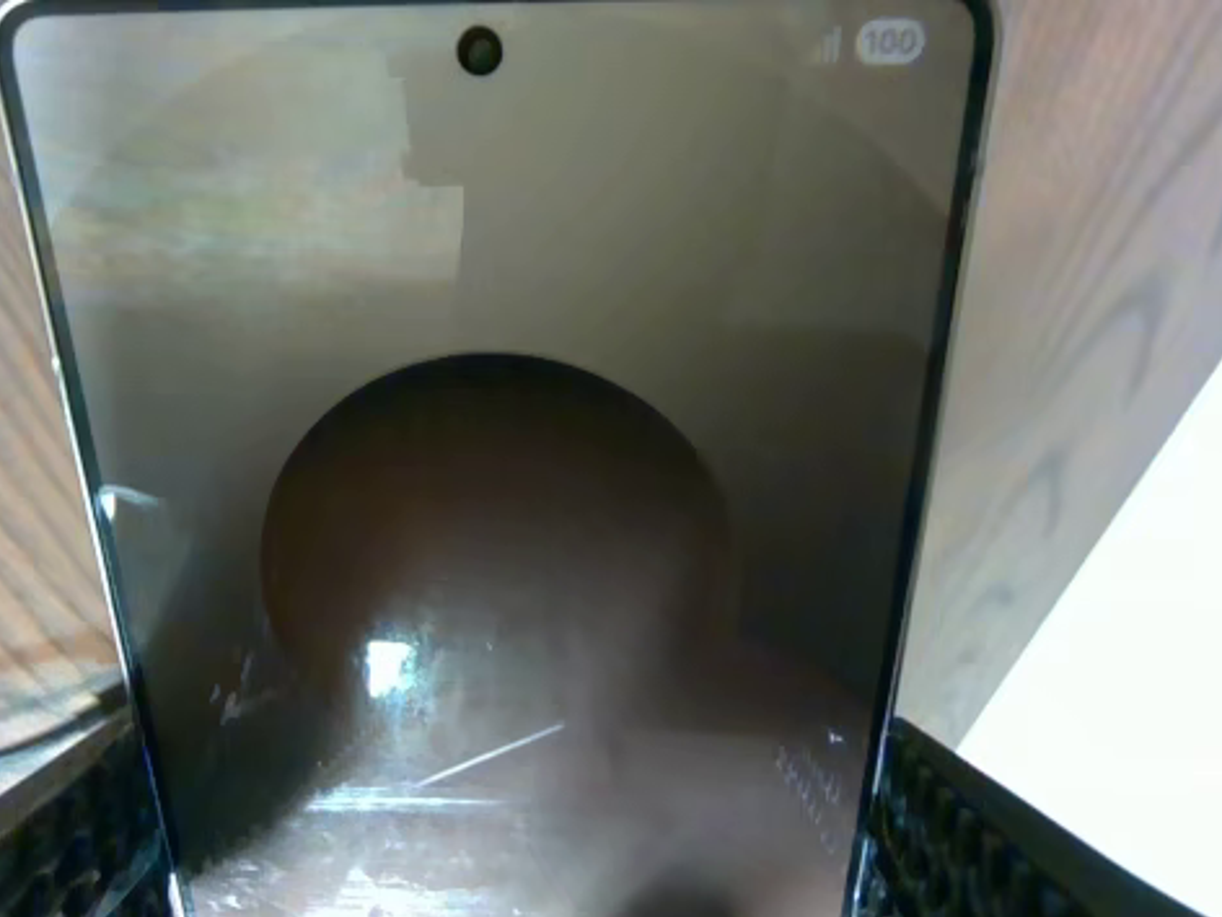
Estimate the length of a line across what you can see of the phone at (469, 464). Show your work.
Real size: about 8.1 cm
Opposite edges: (78, 464), (928, 464)
Apparent size = 928 - 78 = 850 px
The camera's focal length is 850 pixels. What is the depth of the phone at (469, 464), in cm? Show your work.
Distance from the camera = focal length * real size / apparent size = 850 * 8.1 / 850 = 8.1 cm
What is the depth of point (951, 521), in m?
0.421
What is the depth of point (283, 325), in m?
0.076
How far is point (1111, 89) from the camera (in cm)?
24.5
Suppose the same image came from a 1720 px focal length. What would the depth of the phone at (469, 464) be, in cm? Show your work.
Distance from the camera = focal length * real size / apparent size = 1720 * 8.1 / 850 = 16.4 cm
